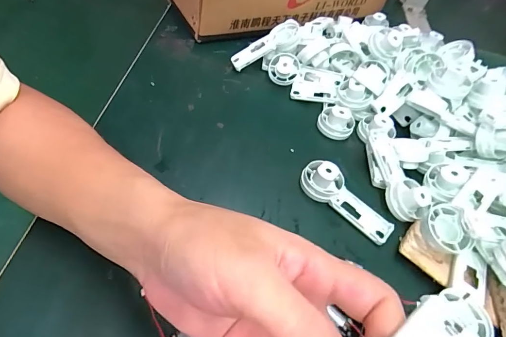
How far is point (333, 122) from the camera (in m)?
0.391
